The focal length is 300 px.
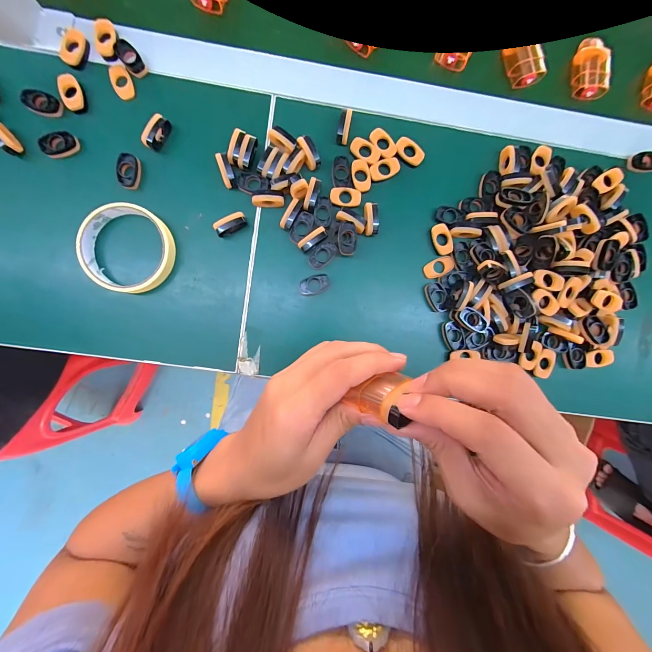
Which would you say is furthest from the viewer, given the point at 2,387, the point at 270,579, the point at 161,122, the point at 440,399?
the point at 2,387

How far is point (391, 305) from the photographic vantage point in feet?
1.104

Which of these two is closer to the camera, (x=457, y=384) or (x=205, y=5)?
(x=457, y=384)

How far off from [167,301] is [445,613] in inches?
12.92

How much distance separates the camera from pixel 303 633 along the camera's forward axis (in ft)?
0.500

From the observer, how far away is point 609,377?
23.66 inches

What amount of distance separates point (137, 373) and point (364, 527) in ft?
2.959

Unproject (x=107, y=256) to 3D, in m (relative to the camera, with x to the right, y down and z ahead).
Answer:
(-0.231, -0.073, 0.318)

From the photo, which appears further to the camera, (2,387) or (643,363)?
(643,363)

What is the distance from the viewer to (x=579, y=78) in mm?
335

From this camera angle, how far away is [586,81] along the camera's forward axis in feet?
1.101

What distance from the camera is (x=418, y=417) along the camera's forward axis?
145 millimetres

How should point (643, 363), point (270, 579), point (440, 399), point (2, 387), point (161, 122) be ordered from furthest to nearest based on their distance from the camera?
point (643, 363), point (2, 387), point (161, 122), point (270, 579), point (440, 399)

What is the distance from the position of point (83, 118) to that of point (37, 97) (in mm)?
40

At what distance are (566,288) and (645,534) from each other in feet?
3.767

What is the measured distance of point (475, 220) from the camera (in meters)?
0.323

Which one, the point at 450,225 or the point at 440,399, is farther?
the point at 450,225

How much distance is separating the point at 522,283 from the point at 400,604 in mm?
285

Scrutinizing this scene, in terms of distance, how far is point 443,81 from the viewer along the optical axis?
1.152 feet

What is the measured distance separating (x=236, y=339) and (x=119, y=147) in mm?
230

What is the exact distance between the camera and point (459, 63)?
33.1cm

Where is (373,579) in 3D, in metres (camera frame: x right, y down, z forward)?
(0.027, 0.146, 0.173)

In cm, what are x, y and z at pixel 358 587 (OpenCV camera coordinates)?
(1.9, 14.7, 17.0)
